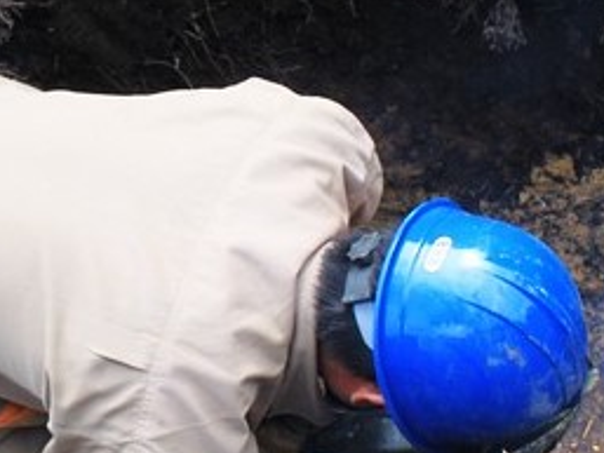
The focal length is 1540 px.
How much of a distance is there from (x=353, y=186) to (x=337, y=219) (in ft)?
0.61

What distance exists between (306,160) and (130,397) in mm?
535

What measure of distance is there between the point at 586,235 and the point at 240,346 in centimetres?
170

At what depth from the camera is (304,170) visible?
106 inches

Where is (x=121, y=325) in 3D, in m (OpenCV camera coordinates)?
(-0.29, 0.16, 2.47)

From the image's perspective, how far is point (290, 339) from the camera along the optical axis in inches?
102

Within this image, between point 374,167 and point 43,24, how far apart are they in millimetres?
1200

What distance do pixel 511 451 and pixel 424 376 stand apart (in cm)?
23

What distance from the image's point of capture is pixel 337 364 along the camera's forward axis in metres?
2.66

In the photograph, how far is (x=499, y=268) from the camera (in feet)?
8.37

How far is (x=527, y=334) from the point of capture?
253cm

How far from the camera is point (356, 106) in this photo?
4.00m

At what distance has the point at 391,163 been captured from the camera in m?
4.01

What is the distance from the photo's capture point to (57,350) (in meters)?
2.50

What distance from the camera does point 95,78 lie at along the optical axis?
3887mm

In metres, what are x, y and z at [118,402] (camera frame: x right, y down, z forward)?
(-0.30, 0.28, 2.46)

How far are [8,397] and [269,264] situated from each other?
63 centimetres

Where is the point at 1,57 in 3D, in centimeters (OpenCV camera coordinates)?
(-74, -42, 377)
